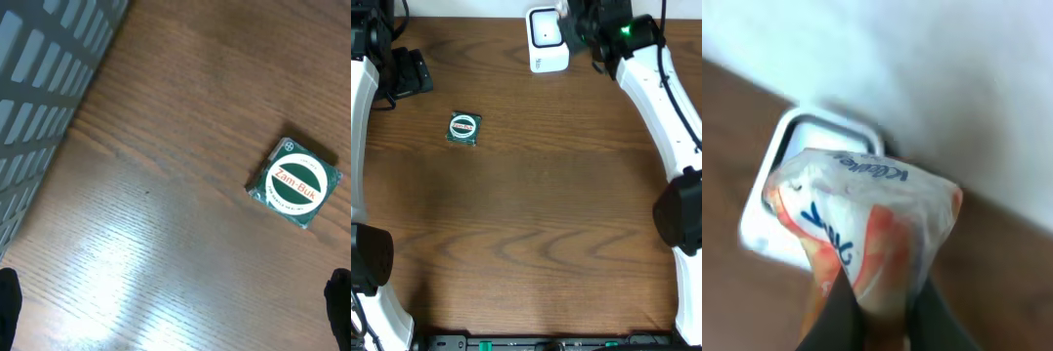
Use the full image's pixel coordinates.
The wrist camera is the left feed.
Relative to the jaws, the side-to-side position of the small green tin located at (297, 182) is 11.6 cm to the right.
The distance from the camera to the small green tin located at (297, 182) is 28.9 cm.
